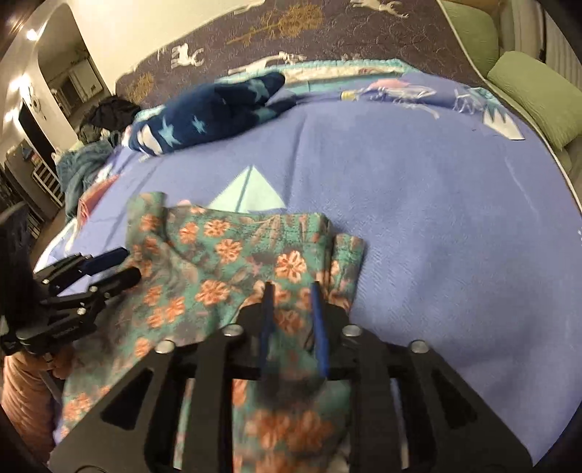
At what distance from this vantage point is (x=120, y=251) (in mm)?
182

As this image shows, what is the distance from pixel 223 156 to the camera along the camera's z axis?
0.843ft

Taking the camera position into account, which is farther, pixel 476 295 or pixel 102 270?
pixel 102 270

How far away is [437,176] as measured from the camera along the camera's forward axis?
15.7cm

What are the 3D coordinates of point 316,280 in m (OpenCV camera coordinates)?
(0.014, 0.024, 0.121)

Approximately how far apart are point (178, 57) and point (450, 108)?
1.286m

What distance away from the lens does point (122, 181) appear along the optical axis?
1.146 feet

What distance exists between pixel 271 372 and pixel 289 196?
0.437ft

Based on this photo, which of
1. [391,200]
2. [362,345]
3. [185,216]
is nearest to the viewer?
[362,345]

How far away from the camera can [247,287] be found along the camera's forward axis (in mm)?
131

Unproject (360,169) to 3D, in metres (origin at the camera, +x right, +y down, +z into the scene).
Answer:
(0.060, -0.057, 0.181)

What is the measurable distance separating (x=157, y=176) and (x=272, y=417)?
13.01 inches

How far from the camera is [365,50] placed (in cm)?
57.2

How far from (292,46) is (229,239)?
0.892 meters

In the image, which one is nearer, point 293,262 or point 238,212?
point 293,262

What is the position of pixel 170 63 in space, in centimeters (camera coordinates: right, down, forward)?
(-66.5, -95.0, 82.7)

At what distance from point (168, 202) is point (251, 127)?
0.160 m

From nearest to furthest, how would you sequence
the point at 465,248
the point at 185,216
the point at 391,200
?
the point at 465,248 → the point at 391,200 → the point at 185,216

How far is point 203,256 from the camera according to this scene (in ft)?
0.502

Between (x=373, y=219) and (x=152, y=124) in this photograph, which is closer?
(x=373, y=219)

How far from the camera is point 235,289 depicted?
0.416ft

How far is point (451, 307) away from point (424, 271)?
2.9 centimetres

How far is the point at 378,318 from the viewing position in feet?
0.364
